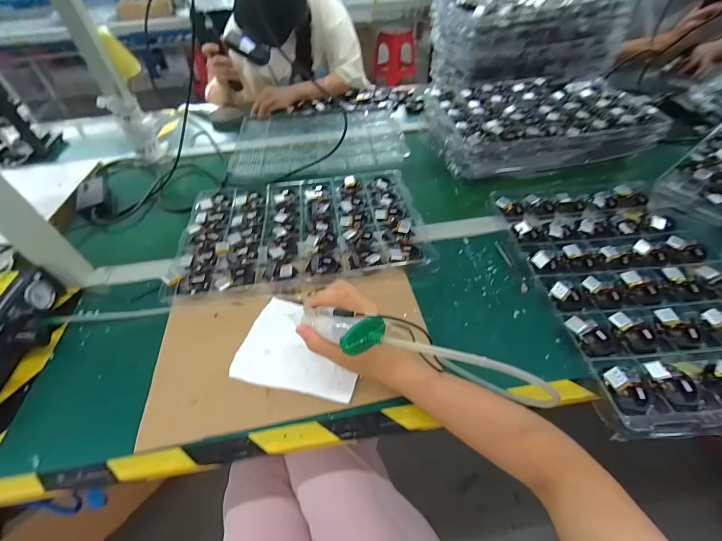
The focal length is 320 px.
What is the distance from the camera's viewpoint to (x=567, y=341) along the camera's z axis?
0.417 m

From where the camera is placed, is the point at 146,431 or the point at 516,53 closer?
the point at 146,431

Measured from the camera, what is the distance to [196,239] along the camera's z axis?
0.589 m

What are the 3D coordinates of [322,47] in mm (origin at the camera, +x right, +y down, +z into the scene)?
(-125, -716, 1028)

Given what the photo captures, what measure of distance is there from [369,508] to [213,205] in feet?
1.969

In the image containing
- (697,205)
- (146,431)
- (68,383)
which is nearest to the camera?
(146,431)

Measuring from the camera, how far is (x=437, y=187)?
32.81 inches

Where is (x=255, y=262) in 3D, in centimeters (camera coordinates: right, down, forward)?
(-17.9, -1.4, 54.3)

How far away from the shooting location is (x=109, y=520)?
81.2cm

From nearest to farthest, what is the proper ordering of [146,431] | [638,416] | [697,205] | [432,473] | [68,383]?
1. [638,416]
2. [146,431]
3. [68,383]
4. [697,205]
5. [432,473]

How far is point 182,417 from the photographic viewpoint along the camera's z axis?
388mm

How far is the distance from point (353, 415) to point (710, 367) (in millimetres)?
436

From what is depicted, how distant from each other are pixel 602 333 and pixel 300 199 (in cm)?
56.7

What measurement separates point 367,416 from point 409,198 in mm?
420

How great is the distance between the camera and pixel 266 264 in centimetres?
53.5

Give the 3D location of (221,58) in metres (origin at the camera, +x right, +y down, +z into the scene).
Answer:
(-0.386, -0.586, 0.886)

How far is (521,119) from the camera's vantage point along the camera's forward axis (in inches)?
27.56

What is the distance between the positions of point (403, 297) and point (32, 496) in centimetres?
48.7

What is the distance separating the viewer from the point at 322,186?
0.705 meters

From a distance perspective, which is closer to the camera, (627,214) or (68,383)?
(68,383)

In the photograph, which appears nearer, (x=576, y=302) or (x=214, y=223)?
(x=576, y=302)

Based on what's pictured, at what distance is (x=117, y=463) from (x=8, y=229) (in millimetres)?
365

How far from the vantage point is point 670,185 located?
0.621 metres
